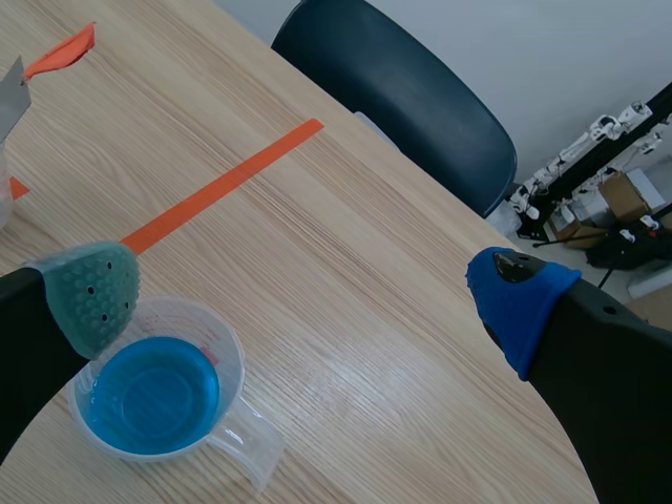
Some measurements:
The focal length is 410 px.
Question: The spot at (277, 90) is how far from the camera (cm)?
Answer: About 54 centimeters

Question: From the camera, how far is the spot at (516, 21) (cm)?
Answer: About 119 centimeters

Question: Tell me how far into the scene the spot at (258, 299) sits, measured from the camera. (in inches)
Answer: About 15 inches

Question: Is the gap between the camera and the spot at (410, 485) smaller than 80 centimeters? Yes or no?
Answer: Yes

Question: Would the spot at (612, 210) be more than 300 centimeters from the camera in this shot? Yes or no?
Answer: No

